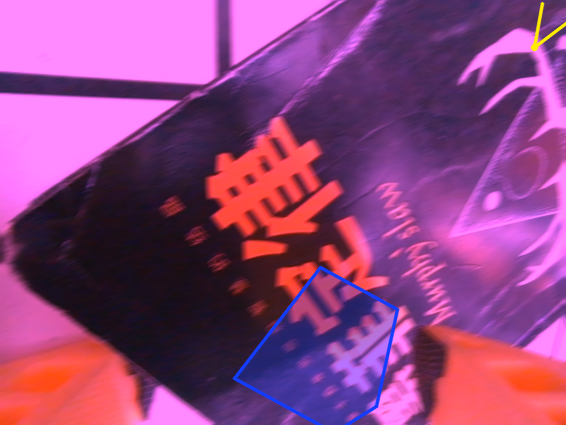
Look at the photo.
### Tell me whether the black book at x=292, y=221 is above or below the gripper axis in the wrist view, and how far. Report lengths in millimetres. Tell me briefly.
33 millimetres up relative to the gripper axis.

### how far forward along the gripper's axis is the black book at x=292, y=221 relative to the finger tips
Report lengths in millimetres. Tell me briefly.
Around 7 millimetres forward.

